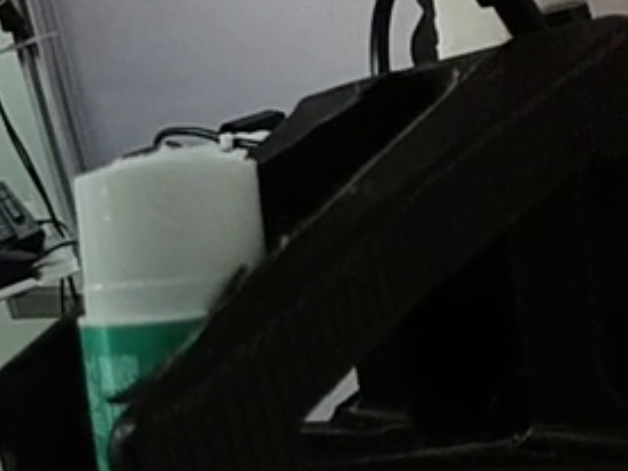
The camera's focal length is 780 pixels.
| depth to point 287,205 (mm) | 105 |
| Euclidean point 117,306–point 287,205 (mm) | 41 |
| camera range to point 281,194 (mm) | 104 |
